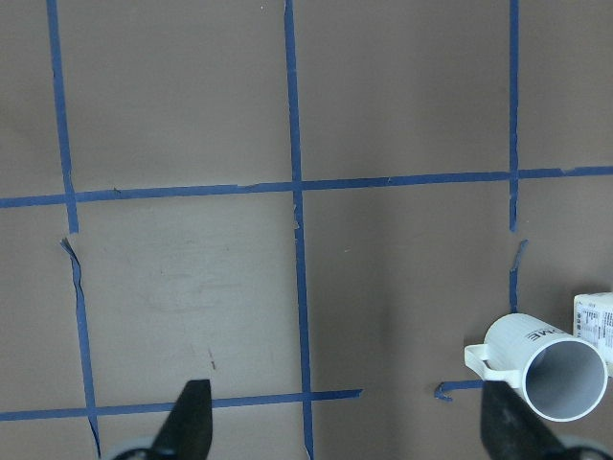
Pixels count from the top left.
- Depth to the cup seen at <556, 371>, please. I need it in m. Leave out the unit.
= 0.470
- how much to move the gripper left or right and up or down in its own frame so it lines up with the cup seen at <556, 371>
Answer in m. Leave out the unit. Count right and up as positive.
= [0.248, -0.125]
